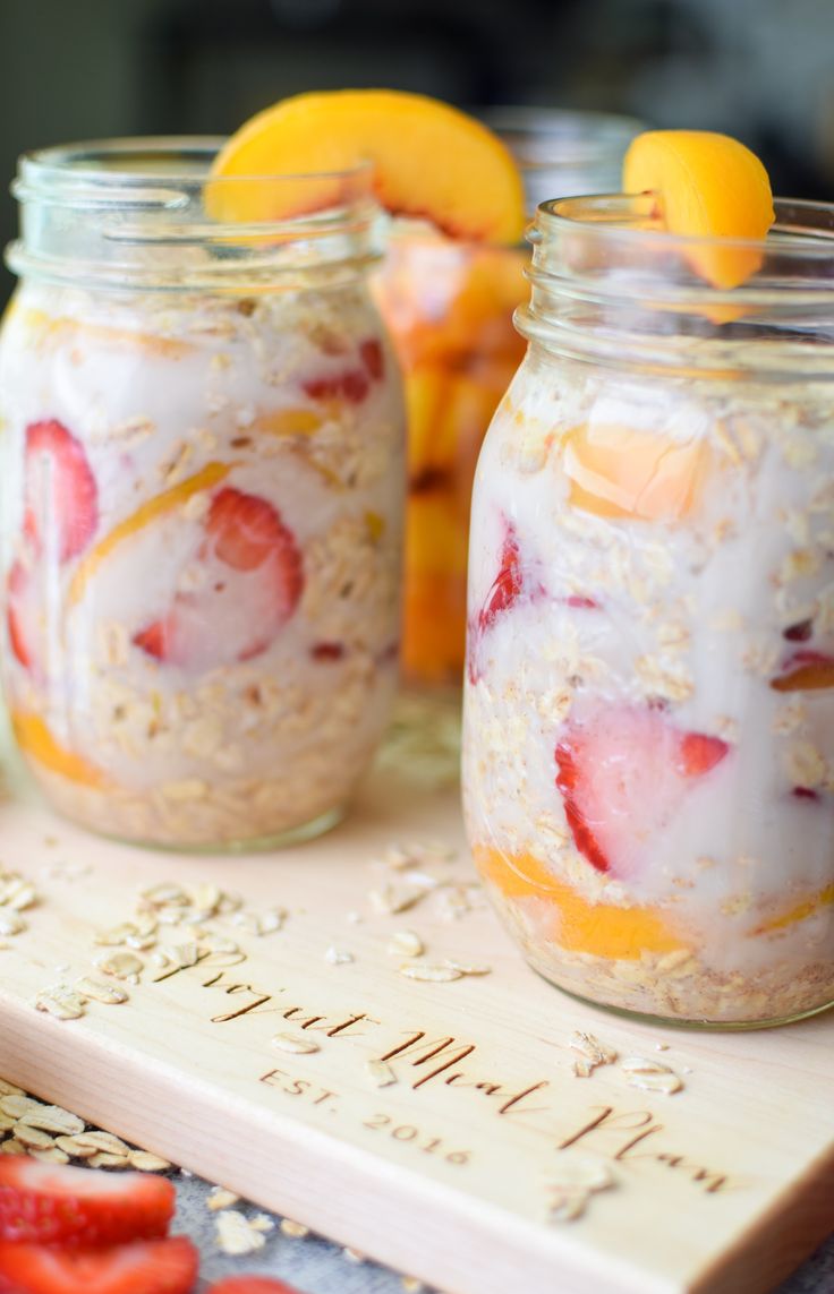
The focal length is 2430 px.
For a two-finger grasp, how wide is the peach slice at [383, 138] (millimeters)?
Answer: 22
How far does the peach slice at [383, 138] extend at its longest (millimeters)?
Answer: 58
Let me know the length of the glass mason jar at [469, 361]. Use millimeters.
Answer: 129
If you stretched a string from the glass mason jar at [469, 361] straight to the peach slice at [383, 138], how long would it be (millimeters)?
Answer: 79
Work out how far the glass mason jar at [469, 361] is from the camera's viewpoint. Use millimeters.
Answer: 541
